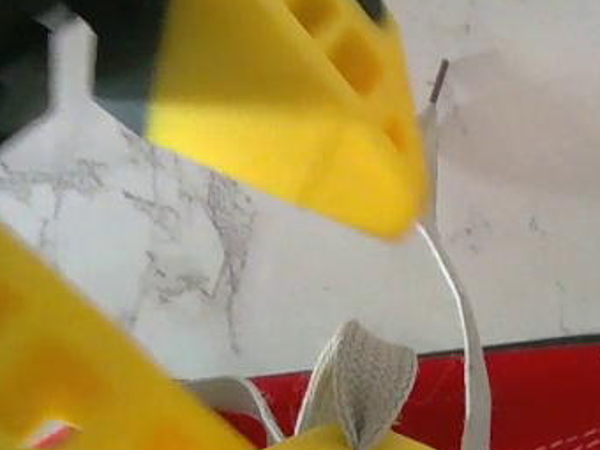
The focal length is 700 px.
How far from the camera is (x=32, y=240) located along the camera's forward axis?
0.273 metres

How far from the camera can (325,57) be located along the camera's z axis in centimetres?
11.5

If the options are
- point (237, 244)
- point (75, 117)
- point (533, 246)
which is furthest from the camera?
point (75, 117)

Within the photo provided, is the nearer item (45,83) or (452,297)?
(45,83)

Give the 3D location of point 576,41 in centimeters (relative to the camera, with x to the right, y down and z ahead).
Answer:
(8.8, -5.8, 21.2)

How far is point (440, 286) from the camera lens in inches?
8.08

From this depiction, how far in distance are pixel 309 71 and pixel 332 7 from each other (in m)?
0.014

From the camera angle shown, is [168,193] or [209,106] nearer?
[209,106]

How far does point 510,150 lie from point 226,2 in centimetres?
12.3

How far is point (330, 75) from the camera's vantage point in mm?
114

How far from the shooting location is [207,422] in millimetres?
86

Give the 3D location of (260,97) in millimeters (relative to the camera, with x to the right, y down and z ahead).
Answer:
(-7, -23, 125)

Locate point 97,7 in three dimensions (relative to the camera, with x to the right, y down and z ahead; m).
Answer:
(-0.038, -0.041, 0.134)

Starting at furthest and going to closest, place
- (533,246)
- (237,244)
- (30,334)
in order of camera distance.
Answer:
(237,244)
(533,246)
(30,334)

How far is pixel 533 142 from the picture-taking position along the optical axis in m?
0.208

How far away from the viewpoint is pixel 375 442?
0.279ft

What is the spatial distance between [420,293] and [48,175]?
0.159 meters

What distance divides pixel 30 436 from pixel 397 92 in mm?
79

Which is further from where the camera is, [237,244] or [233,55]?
[237,244]

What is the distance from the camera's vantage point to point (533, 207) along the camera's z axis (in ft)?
0.661

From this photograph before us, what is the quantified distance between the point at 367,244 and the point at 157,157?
0.300 ft

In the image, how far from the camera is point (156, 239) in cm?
25.1
